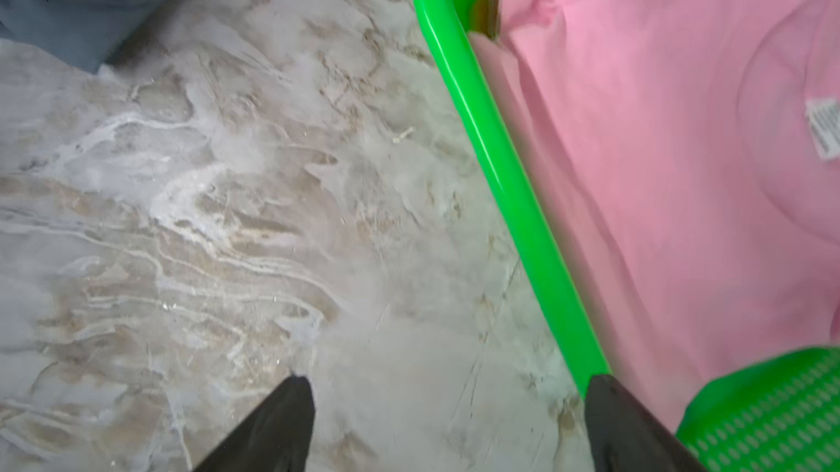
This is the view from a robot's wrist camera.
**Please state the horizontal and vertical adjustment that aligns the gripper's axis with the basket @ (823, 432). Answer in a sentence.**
The sideways and vertical offset from the gripper's axis to the basket @ (823, 432) is 0.224 meters to the right and 0.139 meters down.

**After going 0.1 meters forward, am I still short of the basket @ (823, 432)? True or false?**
False

